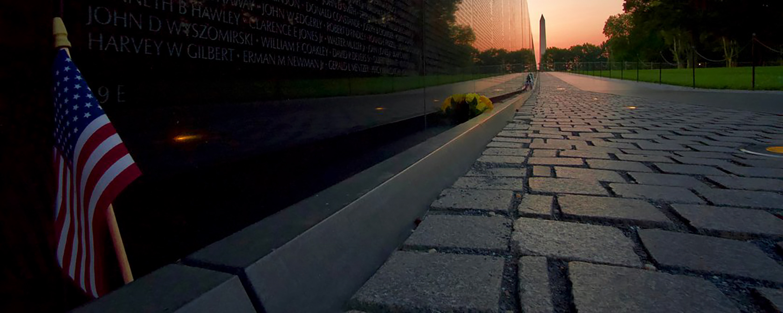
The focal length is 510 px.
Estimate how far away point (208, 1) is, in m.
0.651
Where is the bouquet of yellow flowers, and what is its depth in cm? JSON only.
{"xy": [466, 105], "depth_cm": 221.6}
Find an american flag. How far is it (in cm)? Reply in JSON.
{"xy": [84, 176], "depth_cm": 45.7}
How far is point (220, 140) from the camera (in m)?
0.708
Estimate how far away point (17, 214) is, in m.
0.458
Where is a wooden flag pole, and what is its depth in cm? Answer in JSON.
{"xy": [109, 214], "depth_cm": 45.8}
